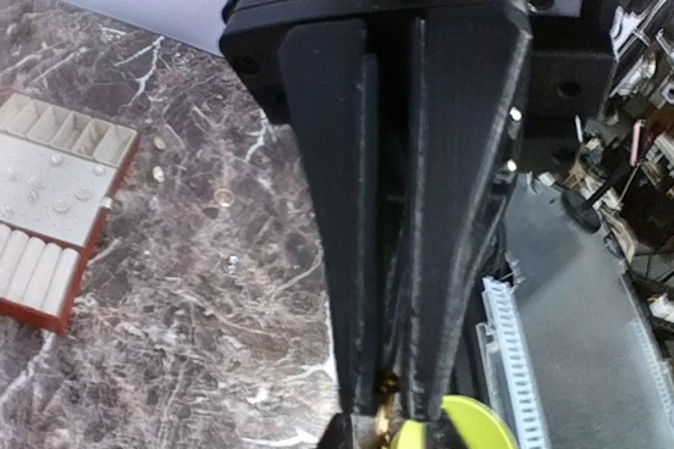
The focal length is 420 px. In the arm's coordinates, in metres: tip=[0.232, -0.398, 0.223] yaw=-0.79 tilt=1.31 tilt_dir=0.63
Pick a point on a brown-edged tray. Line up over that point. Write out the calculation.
Brown-edged tray: pixel (36, 261)
Where the gripper would land: below the image
Gap right in the image ≈ -0.182 m
Gap up in the image ≈ 0.112 m
Image right, in the arm's axes = (cos(yaw), sin(yaw)) = (cos(-0.79), sin(-0.79)) = (0.704, -0.710)
Image up, in the arm's axes = (-sin(yaw), cos(yaw)) = (0.710, 0.704)
Move = gap right × image right + gap up × image up = -0.182 × (0.704, -0.710) + 0.112 × (0.710, 0.704) = (-0.049, 0.208) m
Goal = tip + move = (0.232, -0.398) + (-0.049, 0.208) = (0.183, -0.190) m
Length of the move = √((-0.049)² + 0.208²) = 0.214 m
Already lined up (within 0.02 m)? 0.214 ≥ 0.02, so no
